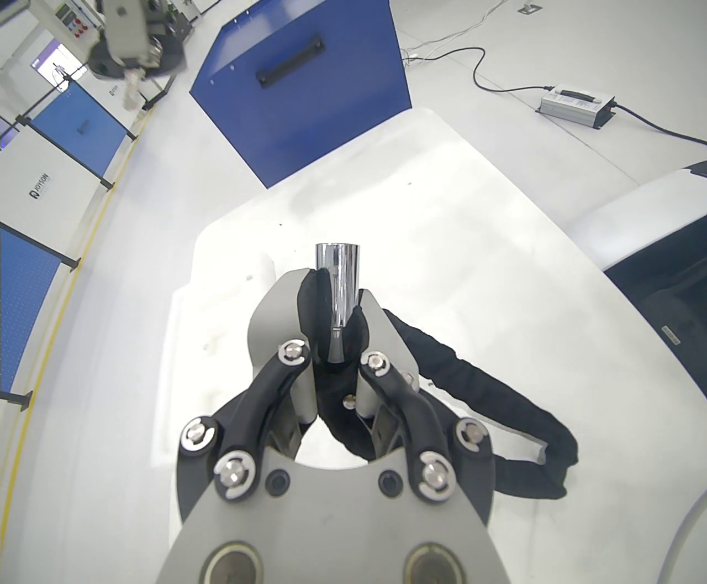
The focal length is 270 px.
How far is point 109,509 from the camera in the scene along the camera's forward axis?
1.127 meters

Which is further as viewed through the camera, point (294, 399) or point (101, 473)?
point (101, 473)

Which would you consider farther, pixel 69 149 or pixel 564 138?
pixel 69 149

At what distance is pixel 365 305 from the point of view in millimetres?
112

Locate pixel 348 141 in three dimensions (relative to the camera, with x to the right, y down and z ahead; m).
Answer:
(0.024, -0.368, 0.618)

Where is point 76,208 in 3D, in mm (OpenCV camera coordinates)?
(-3156, -1072, 2981)

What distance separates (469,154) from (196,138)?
3381 mm

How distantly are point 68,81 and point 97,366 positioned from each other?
4.537 metres

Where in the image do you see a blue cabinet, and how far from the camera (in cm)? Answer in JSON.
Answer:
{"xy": [308, 83], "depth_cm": 51.4}

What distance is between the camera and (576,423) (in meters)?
0.218

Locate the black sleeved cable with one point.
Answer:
(497,398)

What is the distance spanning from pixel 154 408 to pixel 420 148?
159.2 centimetres

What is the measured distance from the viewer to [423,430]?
0.218ft

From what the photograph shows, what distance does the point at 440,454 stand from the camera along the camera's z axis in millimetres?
62

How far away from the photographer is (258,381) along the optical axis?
75 millimetres

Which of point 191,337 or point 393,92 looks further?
point 393,92

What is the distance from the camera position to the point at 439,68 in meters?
1.653

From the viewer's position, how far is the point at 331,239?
1.484 feet

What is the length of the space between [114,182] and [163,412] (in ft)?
15.215
